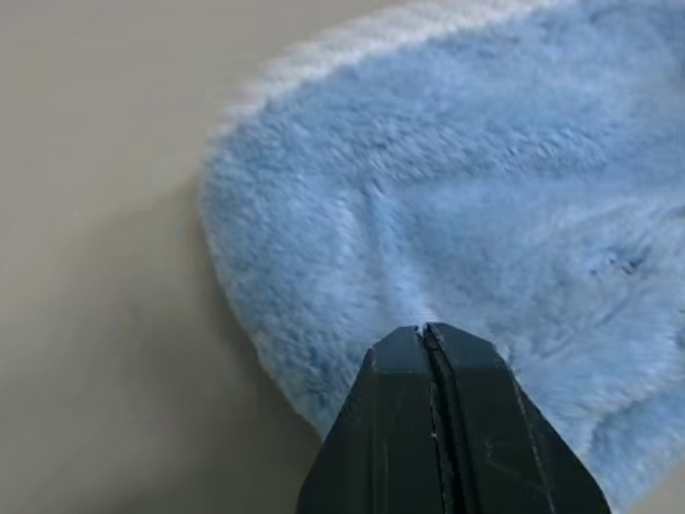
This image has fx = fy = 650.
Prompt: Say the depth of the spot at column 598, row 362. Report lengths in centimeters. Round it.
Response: Looks like 11 cm.

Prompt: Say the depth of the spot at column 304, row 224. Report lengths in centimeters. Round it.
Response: Maybe 12 cm.

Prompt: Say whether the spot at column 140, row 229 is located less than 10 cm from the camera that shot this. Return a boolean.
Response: false

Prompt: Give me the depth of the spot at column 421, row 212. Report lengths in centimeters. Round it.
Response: 12 cm.

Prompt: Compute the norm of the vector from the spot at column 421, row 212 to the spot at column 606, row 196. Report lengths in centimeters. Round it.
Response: Just about 4 cm.

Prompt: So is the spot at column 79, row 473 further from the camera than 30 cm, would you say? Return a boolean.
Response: false

